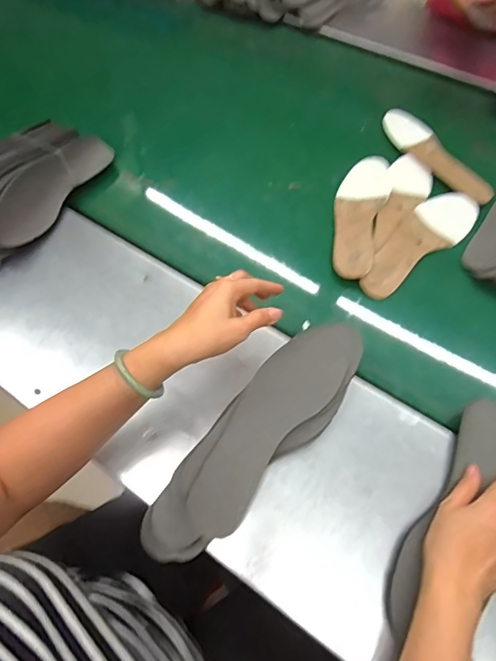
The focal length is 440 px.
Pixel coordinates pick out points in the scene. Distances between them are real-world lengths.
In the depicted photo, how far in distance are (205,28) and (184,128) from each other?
304 millimetres

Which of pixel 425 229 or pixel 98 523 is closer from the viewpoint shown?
pixel 98 523

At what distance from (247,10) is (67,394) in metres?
0.98

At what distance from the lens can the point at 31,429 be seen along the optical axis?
16.12 inches

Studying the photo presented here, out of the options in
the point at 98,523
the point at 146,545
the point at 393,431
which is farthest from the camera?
the point at 98,523

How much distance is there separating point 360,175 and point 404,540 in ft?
1.78

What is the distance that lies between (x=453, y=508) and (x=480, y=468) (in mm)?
62

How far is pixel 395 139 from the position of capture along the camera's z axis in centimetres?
75.9

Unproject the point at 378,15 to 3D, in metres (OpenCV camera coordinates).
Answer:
(0.317, -0.764, 0.974)

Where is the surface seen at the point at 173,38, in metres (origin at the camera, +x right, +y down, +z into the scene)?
(-0.207, -0.811, 1.126)

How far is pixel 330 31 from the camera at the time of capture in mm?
905

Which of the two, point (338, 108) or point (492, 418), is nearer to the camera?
point (492, 418)

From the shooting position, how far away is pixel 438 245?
658 millimetres

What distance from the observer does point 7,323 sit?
57.8 centimetres

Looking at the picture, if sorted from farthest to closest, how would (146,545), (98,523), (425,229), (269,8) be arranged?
(269,8) → (425,229) → (98,523) → (146,545)

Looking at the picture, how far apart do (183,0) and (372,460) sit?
1157 mm

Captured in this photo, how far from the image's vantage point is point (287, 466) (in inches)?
19.88

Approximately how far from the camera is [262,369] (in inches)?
19.94

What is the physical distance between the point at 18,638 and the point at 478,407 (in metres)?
0.49

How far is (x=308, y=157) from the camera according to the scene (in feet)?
2.46

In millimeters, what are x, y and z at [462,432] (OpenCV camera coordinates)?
(245, 114, 515)

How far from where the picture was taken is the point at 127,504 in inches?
22.77

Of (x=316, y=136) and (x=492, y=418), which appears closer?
(x=492, y=418)
